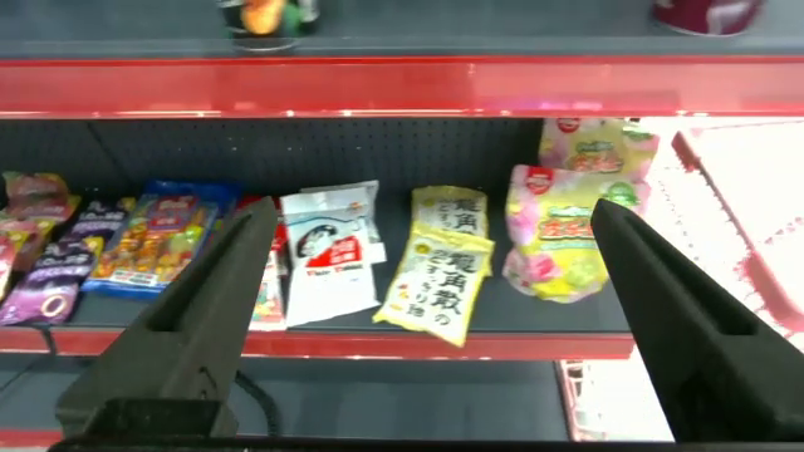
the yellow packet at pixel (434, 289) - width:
12.5 cm
